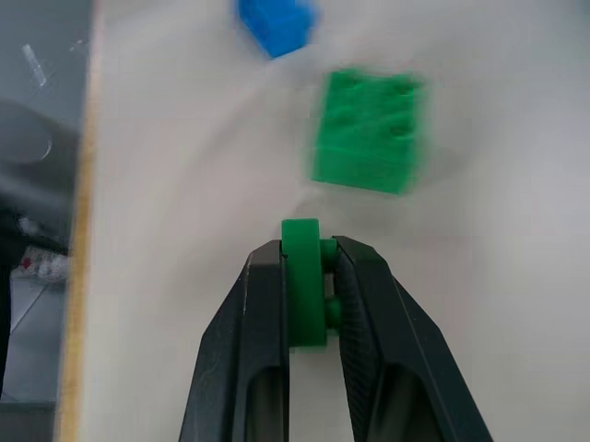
1. So how far away from us is the spot at (381, 288) in this picture, in centimetres?
~7.1 centimeters.
2. Which is further into the scene, the spot at (441, 351) or the spot at (88, 278)?
The spot at (88, 278).
3. Can you tell how far the thin green brick at (303, 281) is from the camera, in centimetres?
~8.6 centimeters.
4. How much distance separates the camera from the spot at (87, 369), in centimetres?
~10.3 centimeters.
5. How much distance separates the camera from the spot at (401, 160), in centimetres?
~10.6 centimeters.
